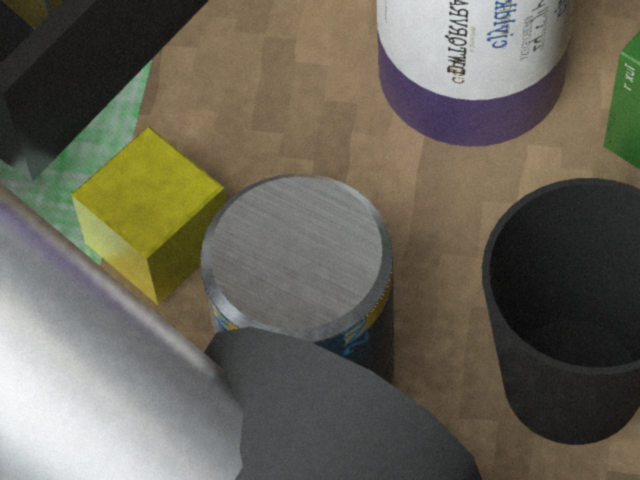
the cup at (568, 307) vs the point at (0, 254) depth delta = 27 centimetres
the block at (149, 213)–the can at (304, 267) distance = 11 centimetres
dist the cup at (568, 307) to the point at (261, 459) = 28 centimetres
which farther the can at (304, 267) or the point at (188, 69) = the point at (188, 69)
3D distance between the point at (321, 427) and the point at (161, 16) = 36 centimetres
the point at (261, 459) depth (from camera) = 58 centimetres
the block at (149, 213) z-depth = 82 centimetres
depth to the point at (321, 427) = 58 centimetres
